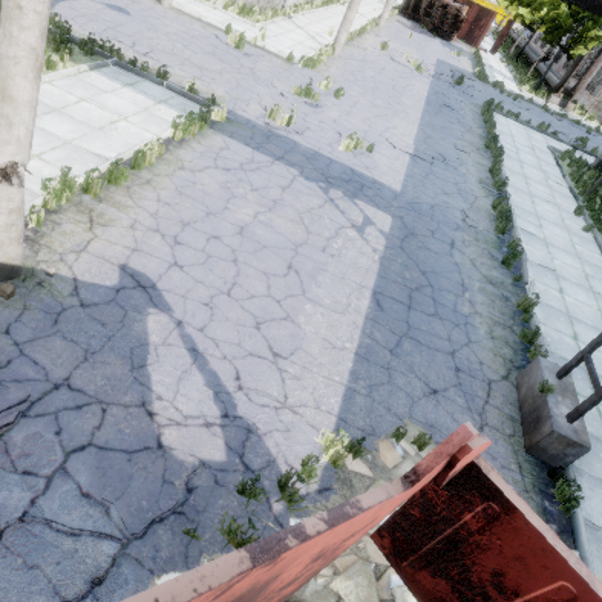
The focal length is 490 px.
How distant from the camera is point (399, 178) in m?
14.8

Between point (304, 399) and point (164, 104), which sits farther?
point (164, 104)

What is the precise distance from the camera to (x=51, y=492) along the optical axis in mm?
4276

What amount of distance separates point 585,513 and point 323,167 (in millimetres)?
9471

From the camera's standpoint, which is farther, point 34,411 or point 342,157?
point 342,157

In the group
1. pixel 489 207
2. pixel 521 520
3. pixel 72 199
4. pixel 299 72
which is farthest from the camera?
pixel 299 72

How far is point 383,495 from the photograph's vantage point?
7.26ft

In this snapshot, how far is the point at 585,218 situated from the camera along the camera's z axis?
18.4 m

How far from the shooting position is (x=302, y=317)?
7960 millimetres

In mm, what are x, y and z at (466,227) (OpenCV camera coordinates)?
(4255, -1897, 13776)

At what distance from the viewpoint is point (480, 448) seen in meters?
2.49

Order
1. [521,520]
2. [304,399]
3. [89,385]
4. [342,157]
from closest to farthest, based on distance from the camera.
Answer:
[521,520] → [89,385] → [304,399] → [342,157]

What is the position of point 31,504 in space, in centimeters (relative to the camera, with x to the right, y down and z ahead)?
(-250, 189, 416)

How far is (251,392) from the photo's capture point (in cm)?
631

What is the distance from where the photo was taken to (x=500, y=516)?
274cm

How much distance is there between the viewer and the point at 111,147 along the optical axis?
9.60 meters

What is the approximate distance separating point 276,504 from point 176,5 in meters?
21.8

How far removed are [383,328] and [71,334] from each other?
5107mm

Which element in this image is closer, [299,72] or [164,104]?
[164,104]

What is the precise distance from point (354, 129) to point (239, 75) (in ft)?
13.9

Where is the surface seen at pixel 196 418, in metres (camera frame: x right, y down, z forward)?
(-1.26, 1.41, 5.64)

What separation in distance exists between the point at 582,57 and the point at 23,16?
4189 centimetres

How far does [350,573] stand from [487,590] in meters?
1.83
